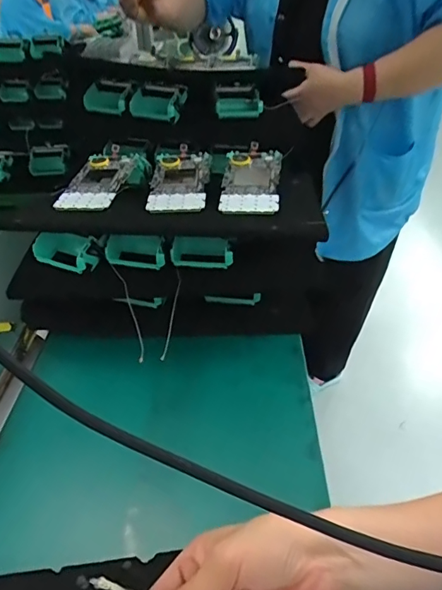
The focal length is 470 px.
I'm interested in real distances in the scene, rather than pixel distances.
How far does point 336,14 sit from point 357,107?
16.4 cm

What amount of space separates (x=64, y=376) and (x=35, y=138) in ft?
2.823

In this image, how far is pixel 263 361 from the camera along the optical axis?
524 millimetres

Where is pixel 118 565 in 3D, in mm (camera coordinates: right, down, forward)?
(-73, 191, 333)

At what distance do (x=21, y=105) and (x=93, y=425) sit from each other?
1.185 metres

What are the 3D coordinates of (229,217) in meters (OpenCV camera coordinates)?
(0.009, -0.083, 0.505)

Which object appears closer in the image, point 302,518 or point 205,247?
point 302,518

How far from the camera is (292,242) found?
480 mm

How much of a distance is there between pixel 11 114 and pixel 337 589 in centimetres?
124.5

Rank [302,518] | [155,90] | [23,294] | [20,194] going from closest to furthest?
[302,518]
[23,294]
[155,90]
[20,194]

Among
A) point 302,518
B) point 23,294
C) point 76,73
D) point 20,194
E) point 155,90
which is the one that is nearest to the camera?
point 302,518

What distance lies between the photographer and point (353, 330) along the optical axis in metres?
1.399

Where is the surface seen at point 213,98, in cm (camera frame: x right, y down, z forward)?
(-1.0, -28.3, 67.8)

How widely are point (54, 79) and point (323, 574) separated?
1.199 meters

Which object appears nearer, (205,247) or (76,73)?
(205,247)

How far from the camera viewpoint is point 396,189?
1.059 metres

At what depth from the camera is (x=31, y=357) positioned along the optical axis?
548 mm

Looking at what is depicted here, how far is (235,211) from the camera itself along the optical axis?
50.9 cm

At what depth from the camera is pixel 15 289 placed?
526mm

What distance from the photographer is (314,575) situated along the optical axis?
26.8cm

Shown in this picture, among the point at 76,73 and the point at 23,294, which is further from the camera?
the point at 76,73

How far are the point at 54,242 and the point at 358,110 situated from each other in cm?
62.1

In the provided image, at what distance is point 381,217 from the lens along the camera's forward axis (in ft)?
3.581
